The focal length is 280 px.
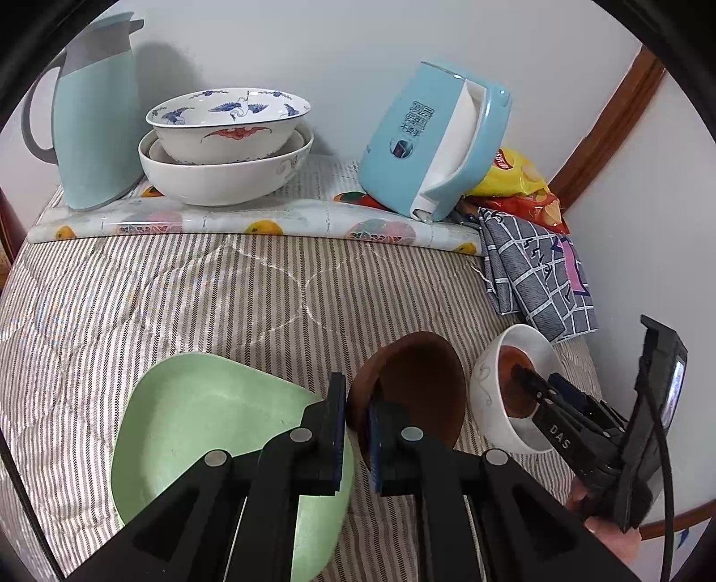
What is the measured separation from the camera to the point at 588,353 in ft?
1.200

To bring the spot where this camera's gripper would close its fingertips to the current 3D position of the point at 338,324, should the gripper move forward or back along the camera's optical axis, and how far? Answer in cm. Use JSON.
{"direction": "forward", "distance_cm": 10.7}

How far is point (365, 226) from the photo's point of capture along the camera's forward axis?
0.910 feet

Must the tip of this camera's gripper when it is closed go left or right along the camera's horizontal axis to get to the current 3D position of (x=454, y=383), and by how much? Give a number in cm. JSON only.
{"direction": "right", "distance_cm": 4.9}

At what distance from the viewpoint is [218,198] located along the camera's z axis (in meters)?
0.215

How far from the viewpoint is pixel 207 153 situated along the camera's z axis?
0.184 m

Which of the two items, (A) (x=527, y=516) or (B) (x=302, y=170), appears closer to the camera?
(A) (x=527, y=516)

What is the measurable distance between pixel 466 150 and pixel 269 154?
0.642 feet

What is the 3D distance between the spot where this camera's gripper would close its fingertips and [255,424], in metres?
0.079

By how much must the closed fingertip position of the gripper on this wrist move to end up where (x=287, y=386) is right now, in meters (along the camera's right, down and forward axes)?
(-0.038, 0.008, 0.021)

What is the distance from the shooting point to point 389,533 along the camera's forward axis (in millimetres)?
157

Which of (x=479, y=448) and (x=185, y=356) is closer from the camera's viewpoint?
(x=185, y=356)

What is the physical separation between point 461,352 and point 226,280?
0.775ft

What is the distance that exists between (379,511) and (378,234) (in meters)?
0.260

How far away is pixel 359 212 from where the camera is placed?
28.6 cm

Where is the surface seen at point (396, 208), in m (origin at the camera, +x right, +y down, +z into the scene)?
(0.053, -0.127, 0.324)

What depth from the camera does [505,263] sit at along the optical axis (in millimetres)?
296

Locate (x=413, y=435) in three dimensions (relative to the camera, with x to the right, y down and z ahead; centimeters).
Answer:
(1.8, 3.7, 7.4)

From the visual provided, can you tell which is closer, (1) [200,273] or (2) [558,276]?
(1) [200,273]

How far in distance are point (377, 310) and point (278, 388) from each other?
5.23 inches

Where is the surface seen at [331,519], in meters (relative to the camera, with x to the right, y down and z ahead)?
(-0.013, 0.122, 0.128)

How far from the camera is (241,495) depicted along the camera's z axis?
6.1 centimetres

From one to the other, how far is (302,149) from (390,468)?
25.9cm

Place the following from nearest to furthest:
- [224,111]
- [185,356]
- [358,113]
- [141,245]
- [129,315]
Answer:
[185,356] < [129,315] < [141,245] < [224,111] < [358,113]

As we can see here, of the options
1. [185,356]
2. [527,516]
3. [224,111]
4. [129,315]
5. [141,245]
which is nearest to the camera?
[527,516]

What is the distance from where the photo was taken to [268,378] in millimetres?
150

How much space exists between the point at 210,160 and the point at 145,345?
6.49 inches
